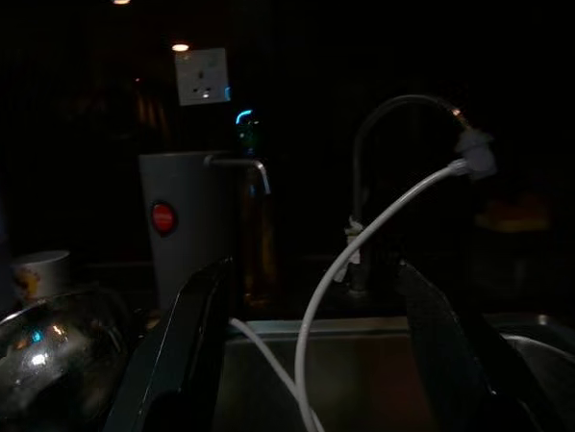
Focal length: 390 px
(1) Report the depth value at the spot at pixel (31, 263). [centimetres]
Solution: 58.6
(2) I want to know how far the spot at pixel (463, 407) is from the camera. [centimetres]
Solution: 7.2
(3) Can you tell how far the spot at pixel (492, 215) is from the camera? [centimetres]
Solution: 56.6
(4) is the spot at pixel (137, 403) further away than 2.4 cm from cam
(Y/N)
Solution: Y.
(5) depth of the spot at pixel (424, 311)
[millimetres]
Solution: 90
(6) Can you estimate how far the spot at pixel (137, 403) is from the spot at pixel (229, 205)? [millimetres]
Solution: 479
